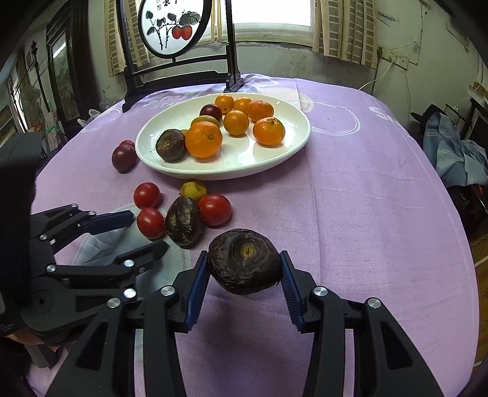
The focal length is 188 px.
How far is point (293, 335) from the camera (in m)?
0.110
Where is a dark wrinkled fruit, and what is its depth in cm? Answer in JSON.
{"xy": [244, 266], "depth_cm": 10.5}
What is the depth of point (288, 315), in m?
0.120
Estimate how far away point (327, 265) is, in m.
0.142
